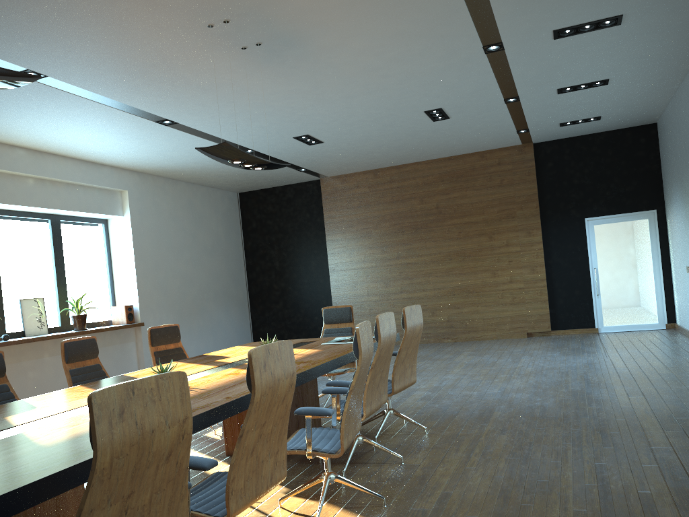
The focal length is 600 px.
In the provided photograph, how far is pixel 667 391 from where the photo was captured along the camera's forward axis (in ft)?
19.4

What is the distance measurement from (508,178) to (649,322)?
12.2 feet

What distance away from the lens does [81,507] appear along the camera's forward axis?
1.75 meters

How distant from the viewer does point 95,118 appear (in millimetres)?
7374

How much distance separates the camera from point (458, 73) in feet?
23.1

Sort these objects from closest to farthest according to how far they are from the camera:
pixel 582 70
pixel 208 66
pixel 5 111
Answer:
pixel 208 66
pixel 5 111
pixel 582 70

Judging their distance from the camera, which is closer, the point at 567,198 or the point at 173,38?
the point at 173,38

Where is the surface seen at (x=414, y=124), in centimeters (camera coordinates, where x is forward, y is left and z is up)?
(920, -109, 249)

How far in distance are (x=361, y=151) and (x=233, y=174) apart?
2633mm

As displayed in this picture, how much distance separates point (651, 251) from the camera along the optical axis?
10798mm

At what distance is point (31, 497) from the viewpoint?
2006mm

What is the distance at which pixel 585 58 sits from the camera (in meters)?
6.94

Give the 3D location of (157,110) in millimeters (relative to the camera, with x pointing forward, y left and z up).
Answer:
(7299, 2295, 2154)

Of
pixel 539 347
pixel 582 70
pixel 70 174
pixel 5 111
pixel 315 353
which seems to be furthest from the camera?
pixel 539 347

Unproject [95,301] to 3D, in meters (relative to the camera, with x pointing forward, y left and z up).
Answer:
(9.35, 3.91, -0.24)

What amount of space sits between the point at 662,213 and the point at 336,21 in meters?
7.98

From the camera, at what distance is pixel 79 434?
2720 mm

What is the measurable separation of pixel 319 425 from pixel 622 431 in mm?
2677

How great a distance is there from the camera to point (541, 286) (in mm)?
11395

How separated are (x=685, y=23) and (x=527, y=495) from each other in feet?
17.5

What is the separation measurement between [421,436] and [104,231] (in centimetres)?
751

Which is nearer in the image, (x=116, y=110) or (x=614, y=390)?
(x=614, y=390)
